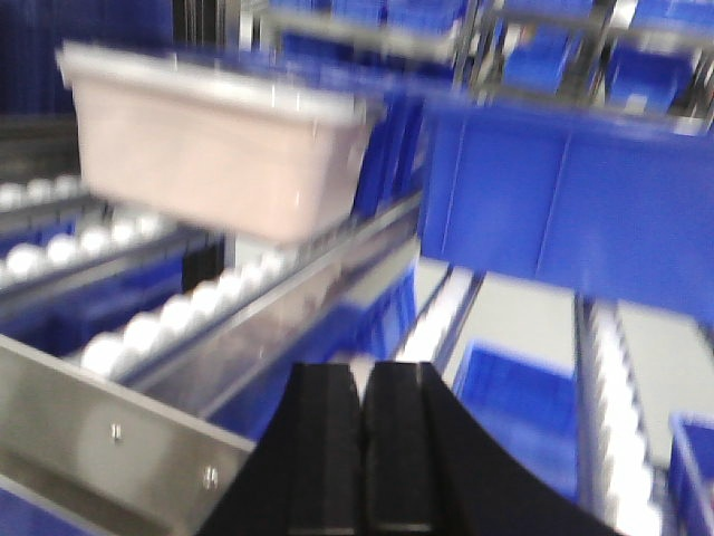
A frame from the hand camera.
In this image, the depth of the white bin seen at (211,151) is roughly 53.3 cm.
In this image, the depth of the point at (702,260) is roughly 52.0 cm.
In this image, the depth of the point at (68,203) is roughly 61.0 cm.
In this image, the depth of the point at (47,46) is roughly 77.1 cm.
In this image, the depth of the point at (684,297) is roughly 53.4 cm.
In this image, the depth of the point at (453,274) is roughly 59.2 cm.
